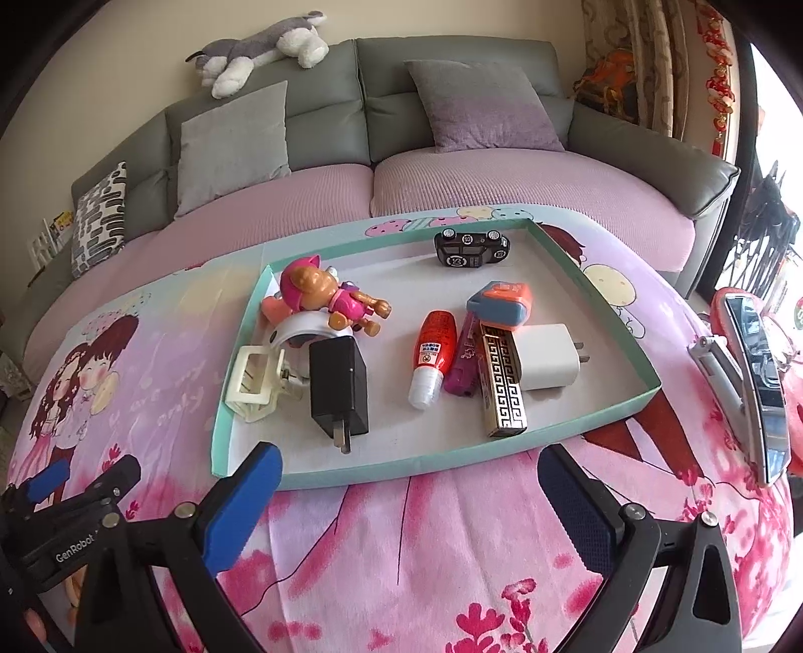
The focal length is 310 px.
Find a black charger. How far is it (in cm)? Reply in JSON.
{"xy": [339, 389], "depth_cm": 17.0}
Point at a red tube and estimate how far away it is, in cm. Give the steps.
Position in the image: (432, 354)
Endpoints: (414, 354), (450, 365)
Apparent size = √((450 - 414)² + (365 - 354)²) = 38 px
Actual size ≈ 2.5 cm
Depth = focal length × actual size / apparent size = 310 × 2.5 / 38 = 20.4 cm
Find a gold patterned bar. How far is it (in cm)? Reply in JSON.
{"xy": [503, 384], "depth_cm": 17.8}
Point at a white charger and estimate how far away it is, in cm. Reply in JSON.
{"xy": [546, 356], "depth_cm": 17.9}
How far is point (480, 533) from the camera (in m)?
0.14
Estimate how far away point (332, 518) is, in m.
0.16
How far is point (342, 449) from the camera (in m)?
0.17
